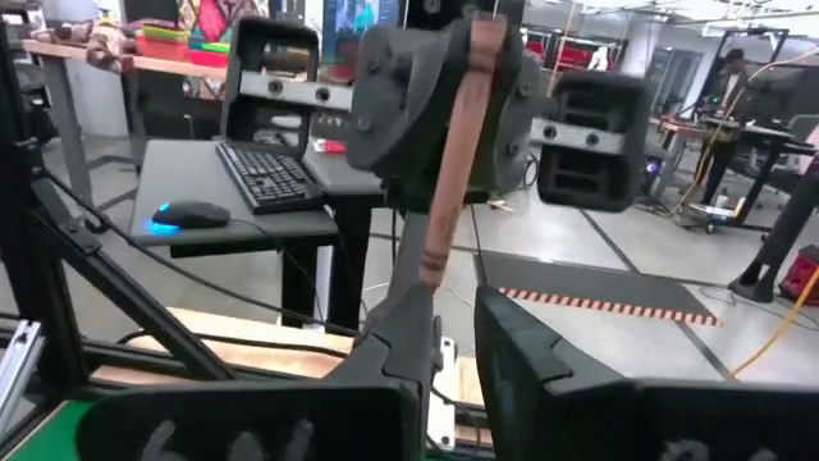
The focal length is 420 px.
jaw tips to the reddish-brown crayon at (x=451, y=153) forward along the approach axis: 32 millimetres
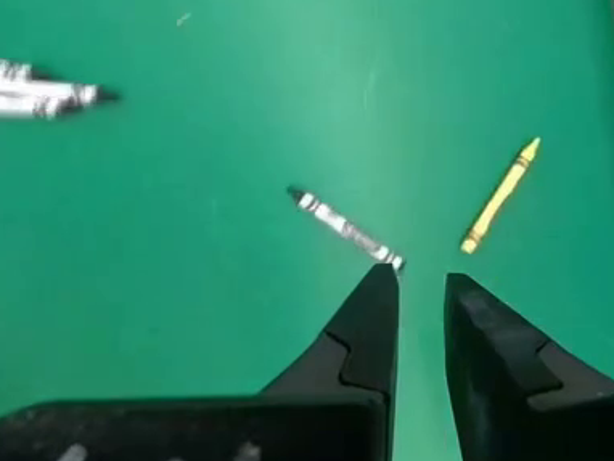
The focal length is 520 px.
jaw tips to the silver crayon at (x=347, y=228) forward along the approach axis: 211 millimetres
